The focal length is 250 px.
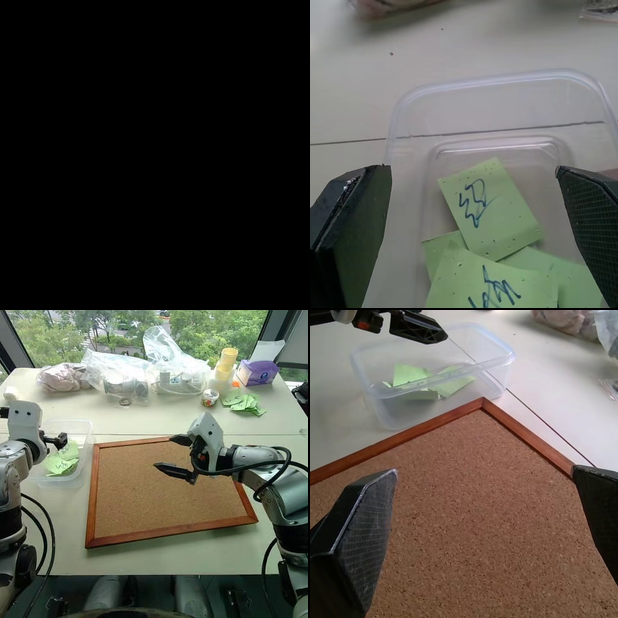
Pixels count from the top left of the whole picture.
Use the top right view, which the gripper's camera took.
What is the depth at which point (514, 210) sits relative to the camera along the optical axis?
0.177 m

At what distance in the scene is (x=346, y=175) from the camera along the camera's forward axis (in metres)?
0.078

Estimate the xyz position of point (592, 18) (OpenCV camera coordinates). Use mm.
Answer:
(143, -152, 290)

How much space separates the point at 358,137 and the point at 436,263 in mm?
152

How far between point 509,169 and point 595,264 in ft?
0.420

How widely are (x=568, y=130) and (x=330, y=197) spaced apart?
0.197 m

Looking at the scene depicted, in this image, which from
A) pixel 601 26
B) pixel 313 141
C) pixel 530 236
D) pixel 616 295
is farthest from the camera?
pixel 601 26

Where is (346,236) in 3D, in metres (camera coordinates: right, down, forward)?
(-0.028, 0.020, 0.059)

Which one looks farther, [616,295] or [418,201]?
[418,201]

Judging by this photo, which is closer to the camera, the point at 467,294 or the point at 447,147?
the point at 467,294

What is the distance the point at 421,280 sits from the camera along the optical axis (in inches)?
6.65

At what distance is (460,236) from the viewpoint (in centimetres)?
17.2

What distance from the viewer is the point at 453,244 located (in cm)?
16.7

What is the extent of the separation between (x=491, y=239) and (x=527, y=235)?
0.024m

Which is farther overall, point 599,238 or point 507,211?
point 507,211

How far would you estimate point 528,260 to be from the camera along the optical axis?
6.21 inches

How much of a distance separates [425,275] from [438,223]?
36mm

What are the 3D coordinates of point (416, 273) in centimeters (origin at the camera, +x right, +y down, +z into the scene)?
(-3.3, 8.2, 17.1)

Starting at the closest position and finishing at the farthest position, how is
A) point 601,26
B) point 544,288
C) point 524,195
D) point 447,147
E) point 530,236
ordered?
point 544,288 < point 530,236 < point 524,195 < point 447,147 < point 601,26

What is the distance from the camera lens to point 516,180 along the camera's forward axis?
19.7 centimetres

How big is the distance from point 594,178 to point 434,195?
0.139 metres

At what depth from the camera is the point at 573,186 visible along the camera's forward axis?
92 mm

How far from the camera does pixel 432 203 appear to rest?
0.197 metres
